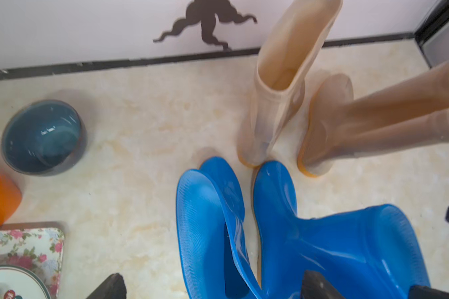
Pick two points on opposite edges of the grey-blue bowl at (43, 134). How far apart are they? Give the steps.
True span ≈ 14.7 cm
Opposite edges: (2, 137), (86, 137)
Span in the image = 86 - 2 = 84 px
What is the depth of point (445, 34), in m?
0.599
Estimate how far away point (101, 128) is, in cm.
49.0
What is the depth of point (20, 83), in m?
0.516
